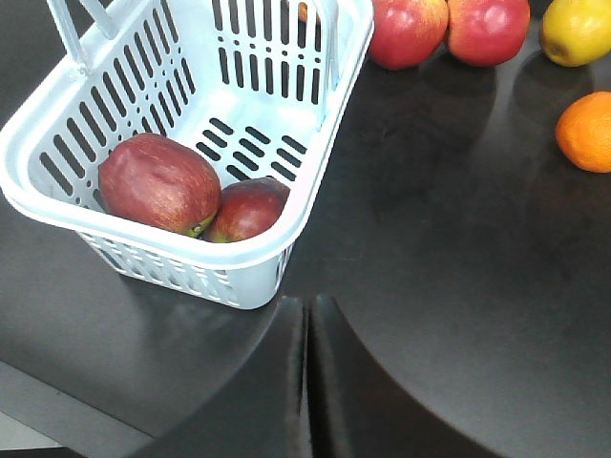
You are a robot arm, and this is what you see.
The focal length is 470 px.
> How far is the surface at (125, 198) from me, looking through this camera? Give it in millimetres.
The surface at (125, 198) sits about 308mm away.
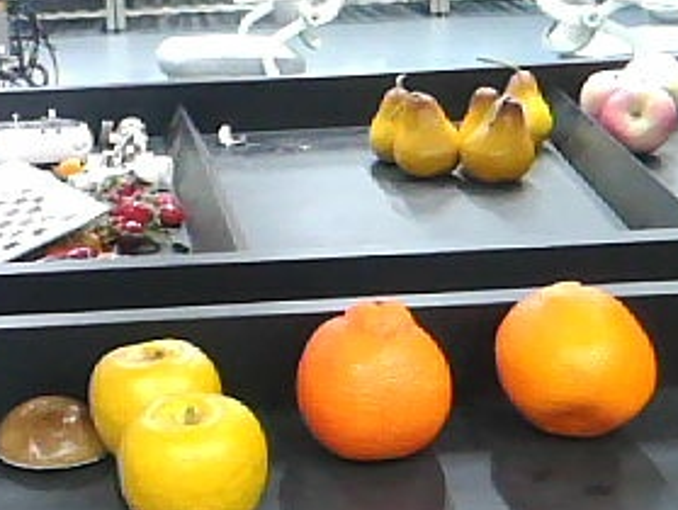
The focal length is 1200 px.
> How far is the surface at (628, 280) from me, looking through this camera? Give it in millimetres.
The surface at (628, 280) sits about 944mm away.
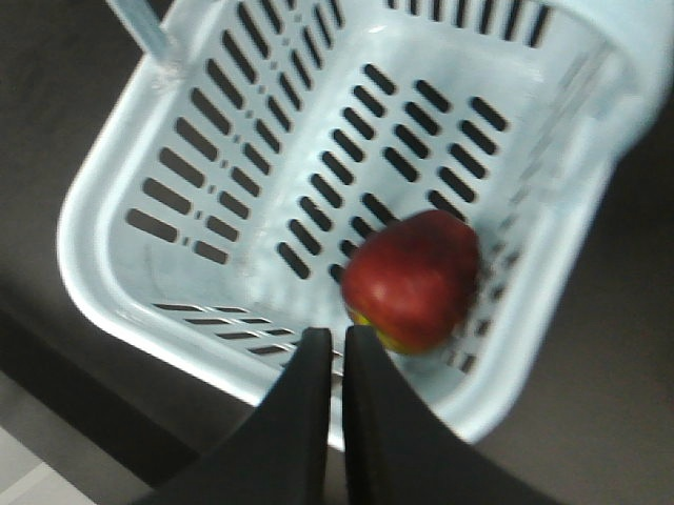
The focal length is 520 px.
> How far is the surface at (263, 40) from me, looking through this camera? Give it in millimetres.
The surface at (263, 40) sits about 307mm away.
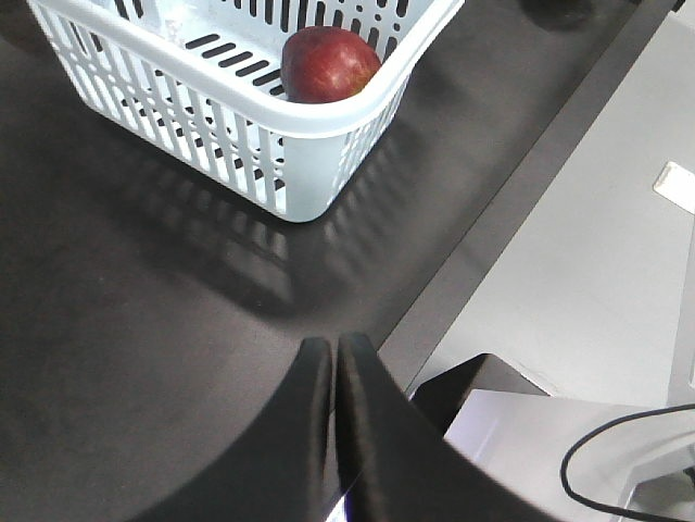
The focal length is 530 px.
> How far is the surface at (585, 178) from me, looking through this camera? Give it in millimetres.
The surface at (585, 178) sits about 1410mm away.
